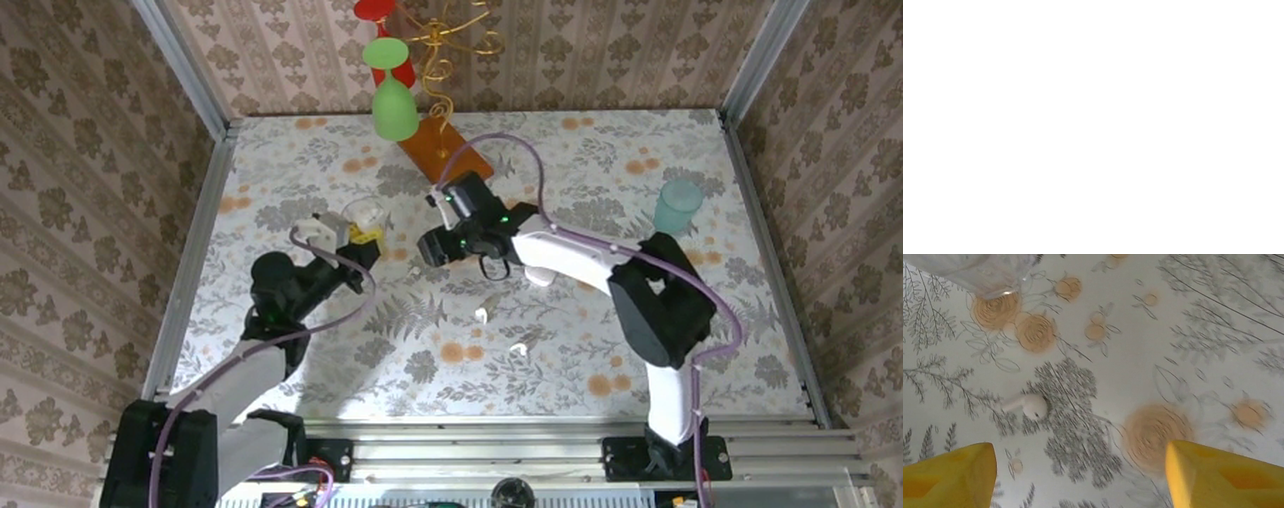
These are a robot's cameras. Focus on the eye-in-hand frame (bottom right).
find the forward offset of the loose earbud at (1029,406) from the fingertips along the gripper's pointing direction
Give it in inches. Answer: About 3.0 inches, forward only.
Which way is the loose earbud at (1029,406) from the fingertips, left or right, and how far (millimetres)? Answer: 31 millimetres left, more or less.
